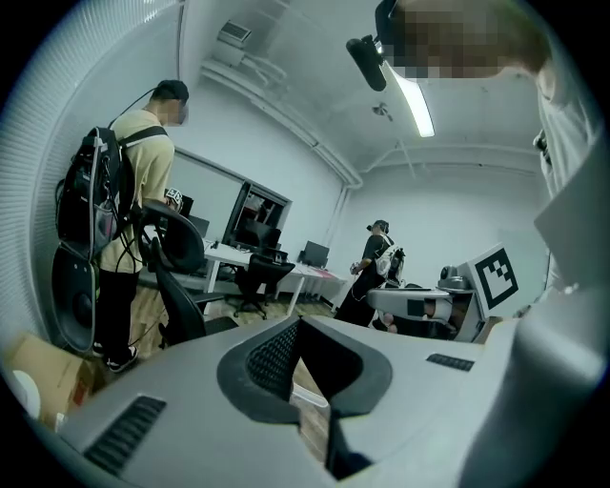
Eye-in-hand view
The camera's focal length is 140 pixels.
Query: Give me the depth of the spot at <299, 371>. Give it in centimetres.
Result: 113.3 centimetres
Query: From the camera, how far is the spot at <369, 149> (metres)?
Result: 2.567 metres
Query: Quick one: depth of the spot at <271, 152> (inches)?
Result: 78.7 inches
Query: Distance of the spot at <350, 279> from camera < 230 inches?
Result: yep
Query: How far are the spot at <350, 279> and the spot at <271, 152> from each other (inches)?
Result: 109.0 inches
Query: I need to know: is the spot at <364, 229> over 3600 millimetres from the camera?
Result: nope
